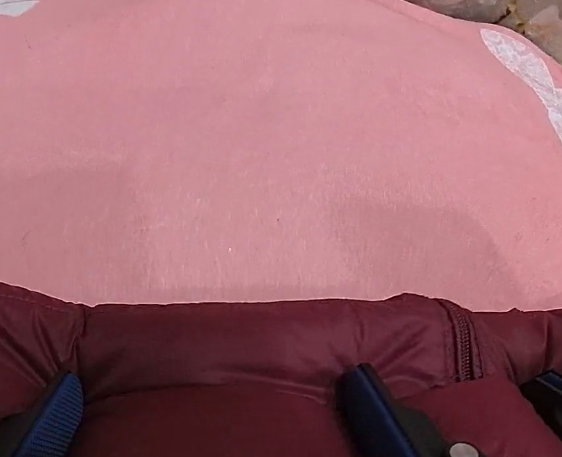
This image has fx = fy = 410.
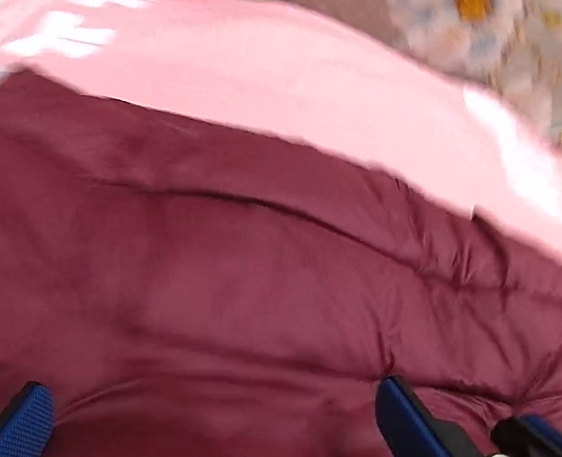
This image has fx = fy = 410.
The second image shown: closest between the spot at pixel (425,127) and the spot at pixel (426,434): The spot at pixel (426,434).
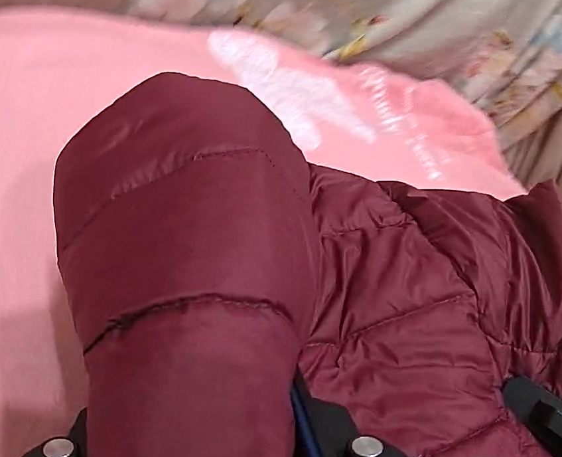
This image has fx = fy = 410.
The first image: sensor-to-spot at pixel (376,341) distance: 12.3 centimetres.
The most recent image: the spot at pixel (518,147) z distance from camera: 85.2 centimetres.
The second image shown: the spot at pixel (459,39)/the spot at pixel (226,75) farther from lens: The spot at pixel (459,39).
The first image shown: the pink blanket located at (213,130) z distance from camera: 21.5 centimetres.
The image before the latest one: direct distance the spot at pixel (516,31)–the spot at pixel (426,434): 68.8 centimetres.
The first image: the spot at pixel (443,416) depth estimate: 10.6 centimetres.
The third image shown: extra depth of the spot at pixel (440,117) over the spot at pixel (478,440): 59.3 centimetres.
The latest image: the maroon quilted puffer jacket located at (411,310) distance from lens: 15.7 centimetres.
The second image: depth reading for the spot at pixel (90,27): 37.7 centimetres.
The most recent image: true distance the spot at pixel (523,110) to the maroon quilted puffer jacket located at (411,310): 84.3 centimetres.
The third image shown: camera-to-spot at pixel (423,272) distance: 17.3 centimetres.
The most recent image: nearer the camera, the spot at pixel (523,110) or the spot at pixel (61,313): The spot at pixel (61,313).
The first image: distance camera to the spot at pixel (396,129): 24.7 centimetres.
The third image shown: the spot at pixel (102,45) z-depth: 45.6 centimetres.
